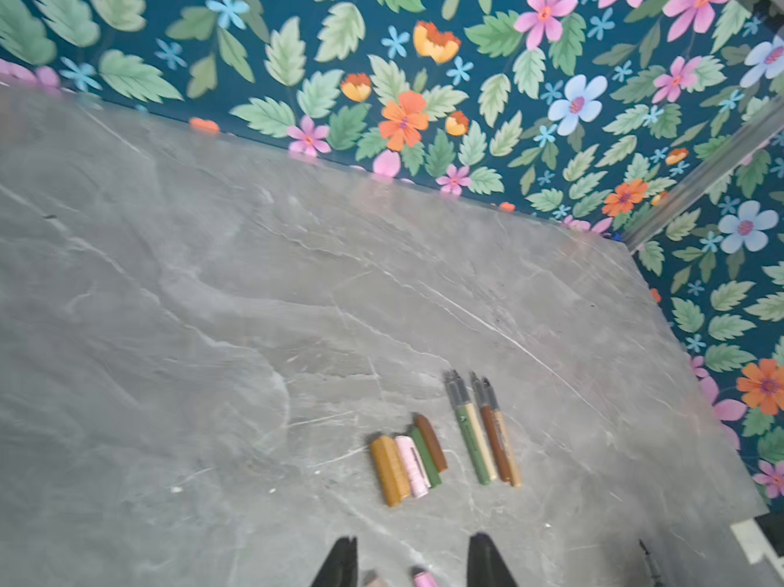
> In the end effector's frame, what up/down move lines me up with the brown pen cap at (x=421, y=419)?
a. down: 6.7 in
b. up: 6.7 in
a
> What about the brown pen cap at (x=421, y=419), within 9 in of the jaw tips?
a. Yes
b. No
b
